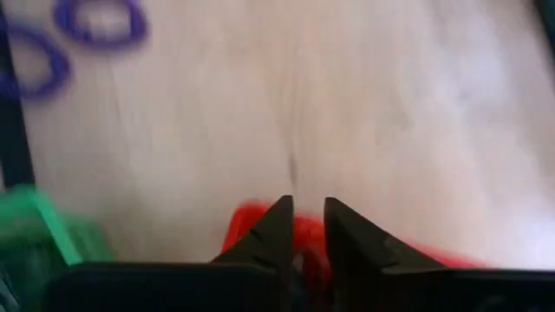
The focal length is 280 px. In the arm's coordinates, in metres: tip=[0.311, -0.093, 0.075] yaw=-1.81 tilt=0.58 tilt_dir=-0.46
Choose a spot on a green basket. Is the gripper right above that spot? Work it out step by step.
Green basket: pixel (41, 246)
Where the gripper would land: (281, 212)
Error right in the image ≈ -0.128 m
Error up in the image ≈ -0.019 m
Image right, in the arm's axes = (cos(yaw), sin(yaw)) = (cos(-1.81), sin(-1.81)) = (-0.237, -0.972)
Image up, in the arm's axes = (-sin(yaw), cos(yaw)) = (0.972, -0.237)
Move = error right * image right + error up * image up = -0.128 * (-0.237, -0.972) + (-0.019) * (0.972, -0.237) = (0.012, 0.129) m
Target = tip + move = (0.311, -0.093) + (0.012, 0.129) = (0.323, 0.036) m
Distance to move = sqrt(0.012^2 + 0.129^2) = 0.130 m
Lined up (within 0.02 m)? 0.130 >= 0.02, so no
